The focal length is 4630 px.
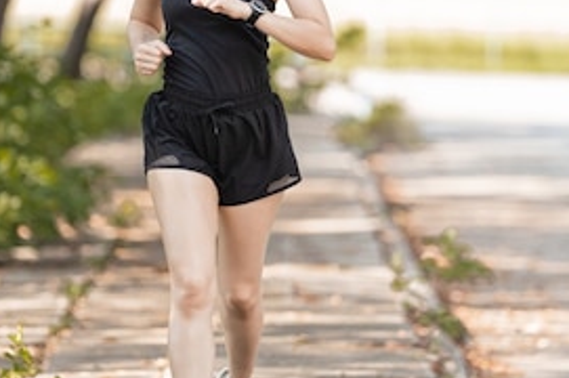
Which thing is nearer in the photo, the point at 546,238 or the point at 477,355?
the point at 477,355

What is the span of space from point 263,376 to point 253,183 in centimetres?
427

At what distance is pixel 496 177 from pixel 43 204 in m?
13.7

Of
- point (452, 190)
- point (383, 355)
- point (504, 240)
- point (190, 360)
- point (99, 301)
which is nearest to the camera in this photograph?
point (190, 360)

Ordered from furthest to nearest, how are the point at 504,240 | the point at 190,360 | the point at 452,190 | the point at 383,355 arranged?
the point at 452,190 → the point at 504,240 → the point at 383,355 → the point at 190,360

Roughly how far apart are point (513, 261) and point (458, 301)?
11.8ft

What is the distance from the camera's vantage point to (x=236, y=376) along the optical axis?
1422 centimetres

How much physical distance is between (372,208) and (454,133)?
1807cm

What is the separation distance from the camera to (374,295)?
906 inches

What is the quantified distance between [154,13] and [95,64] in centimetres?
5057

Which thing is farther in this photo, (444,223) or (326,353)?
(444,223)

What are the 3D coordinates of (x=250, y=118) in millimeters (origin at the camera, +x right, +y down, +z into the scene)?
(-99, -207, 13600)

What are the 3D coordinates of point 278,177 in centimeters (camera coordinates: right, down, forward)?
(-2, -3, 1381)

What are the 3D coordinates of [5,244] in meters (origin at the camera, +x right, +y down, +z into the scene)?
(-1.53, 0.31, 25.39)

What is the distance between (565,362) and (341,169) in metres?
17.5

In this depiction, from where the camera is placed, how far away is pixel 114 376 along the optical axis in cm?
1803

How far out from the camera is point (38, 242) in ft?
88.4

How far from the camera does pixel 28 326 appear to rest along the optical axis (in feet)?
68.2

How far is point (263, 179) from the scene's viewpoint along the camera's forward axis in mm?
13704

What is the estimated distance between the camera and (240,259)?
13.9 metres

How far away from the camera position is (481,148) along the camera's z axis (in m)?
45.3

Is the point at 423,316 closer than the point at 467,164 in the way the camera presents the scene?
Yes

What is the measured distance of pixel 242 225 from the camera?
544 inches
